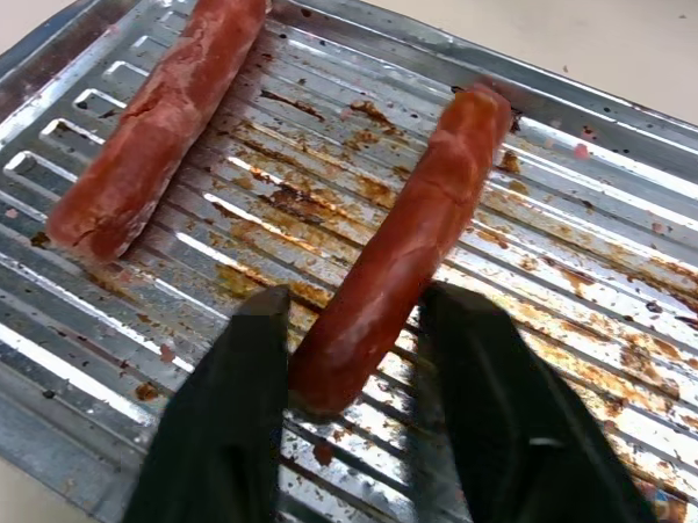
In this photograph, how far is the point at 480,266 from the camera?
11.2cm

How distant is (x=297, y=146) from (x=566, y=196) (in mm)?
73

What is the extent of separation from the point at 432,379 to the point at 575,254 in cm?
4.9

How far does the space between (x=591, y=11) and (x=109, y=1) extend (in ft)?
0.54

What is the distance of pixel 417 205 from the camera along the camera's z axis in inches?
4.12

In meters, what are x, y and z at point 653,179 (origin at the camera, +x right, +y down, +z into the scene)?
(0.082, -0.022, 0.125)

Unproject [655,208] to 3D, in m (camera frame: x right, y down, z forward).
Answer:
(0.080, -0.014, 0.121)

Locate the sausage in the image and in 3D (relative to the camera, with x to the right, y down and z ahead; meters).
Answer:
(409, 248), at (0.013, -0.003, 0.100)

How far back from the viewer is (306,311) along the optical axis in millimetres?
105

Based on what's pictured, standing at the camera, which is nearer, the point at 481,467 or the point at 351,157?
the point at 481,467

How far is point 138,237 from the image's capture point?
110 mm

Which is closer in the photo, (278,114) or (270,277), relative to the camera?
(270,277)

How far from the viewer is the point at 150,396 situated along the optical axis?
0.313 feet

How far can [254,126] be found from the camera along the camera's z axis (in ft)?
0.42

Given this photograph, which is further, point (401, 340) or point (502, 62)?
point (502, 62)

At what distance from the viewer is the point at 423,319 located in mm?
106

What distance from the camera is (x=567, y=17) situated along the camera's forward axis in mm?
164

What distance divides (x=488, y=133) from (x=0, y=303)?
4.86 inches
